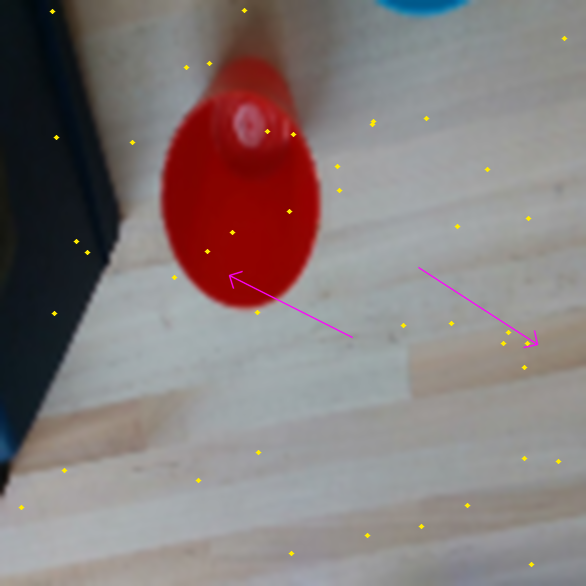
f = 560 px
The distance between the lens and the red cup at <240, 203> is 30.2 centimeters.
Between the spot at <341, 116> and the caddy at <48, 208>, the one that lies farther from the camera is the spot at <341, 116>.
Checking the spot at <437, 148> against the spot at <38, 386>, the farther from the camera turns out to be the spot at <437, 148>.
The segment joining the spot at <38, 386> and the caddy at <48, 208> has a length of 6.0 centimeters.
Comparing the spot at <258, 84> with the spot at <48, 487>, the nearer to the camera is the spot at <258, 84>.
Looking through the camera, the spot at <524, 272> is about 34.6 centimeters away.
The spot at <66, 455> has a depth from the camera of 39.0 centimeters.
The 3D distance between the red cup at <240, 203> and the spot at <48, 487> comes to 22.1 centimeters.
